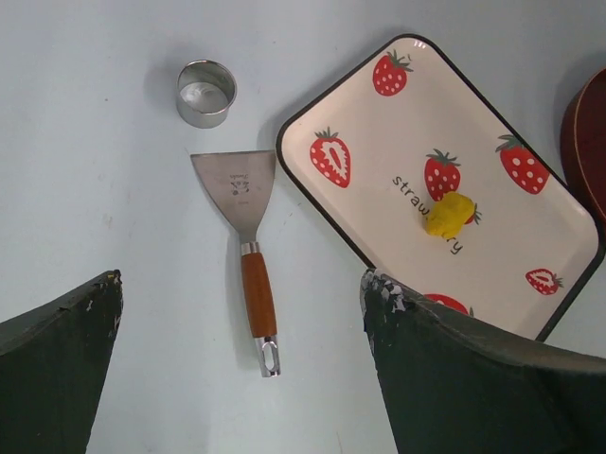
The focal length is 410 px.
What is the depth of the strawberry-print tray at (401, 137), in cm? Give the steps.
Physical span ~ 36.2 cm
Edges: (336, 84), (556, 321)
Span in pixels = sqrt((556 - 336)**2 + (321 - 84)**2) = 323 px
Depth = focal length * physical span / span in pixels = 410 * 36.2 / 323 = 46.0 cm
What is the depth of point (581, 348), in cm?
45.1
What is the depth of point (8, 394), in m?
0.08
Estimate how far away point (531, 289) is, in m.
0.46
